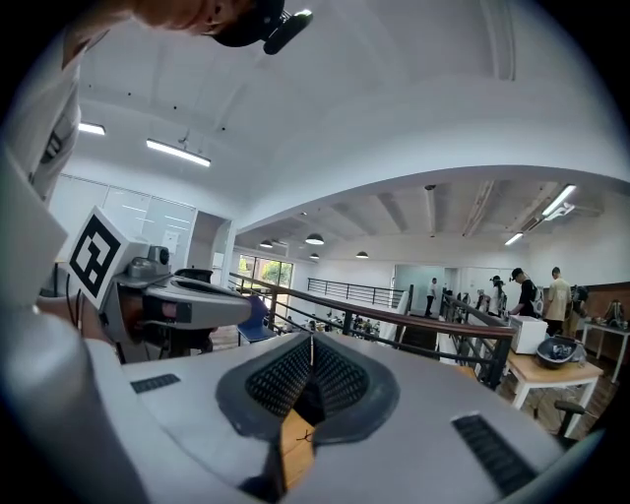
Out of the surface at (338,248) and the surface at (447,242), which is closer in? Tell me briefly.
Pretty sure it's the surface at (447,242).

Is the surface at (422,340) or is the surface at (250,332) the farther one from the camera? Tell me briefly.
I think the surface at (422,340).

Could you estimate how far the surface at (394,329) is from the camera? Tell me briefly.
Its depth is about 12.6 feet.

